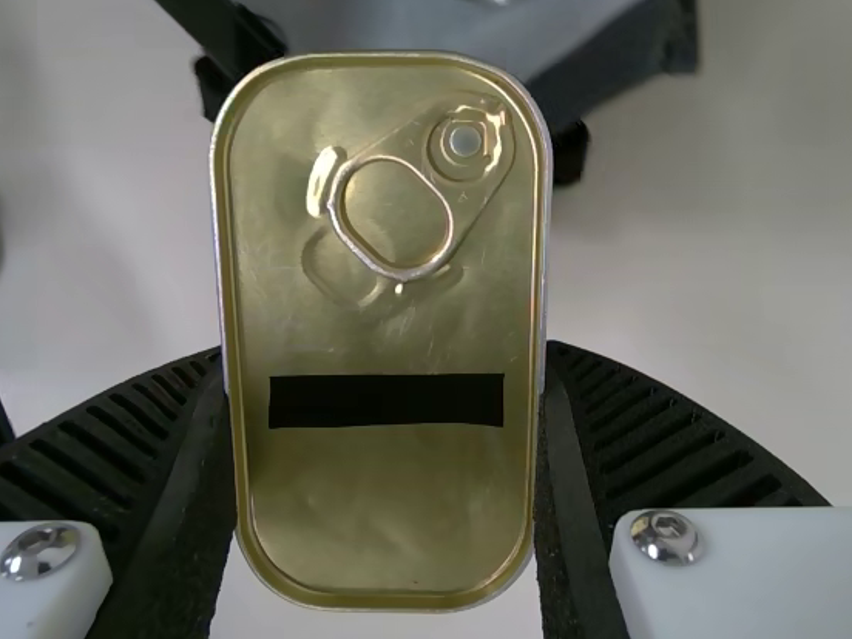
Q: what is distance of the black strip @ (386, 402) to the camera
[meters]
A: Depth: 0.101 meters.
